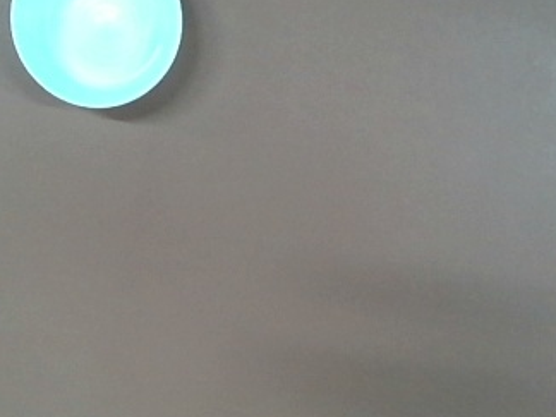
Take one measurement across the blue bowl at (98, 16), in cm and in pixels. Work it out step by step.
Physical size ~ 12.1 cm
Edges: (11, 19), (181, 19)
Size in pixels = 181 - 11 = 170 px
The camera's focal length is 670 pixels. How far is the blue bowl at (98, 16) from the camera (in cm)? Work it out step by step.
Depth = focal length * physical size / size in pixels = 670 * 12.1 / 170 = 47.7 cm
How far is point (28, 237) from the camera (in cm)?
53.1
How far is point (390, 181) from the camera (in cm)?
52.3
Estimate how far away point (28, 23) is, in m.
0.476
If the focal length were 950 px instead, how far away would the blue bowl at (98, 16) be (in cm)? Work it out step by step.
Depth = focal length * physical size / size in pixels = 950 * 12.1 / 170 = 67.6 cm
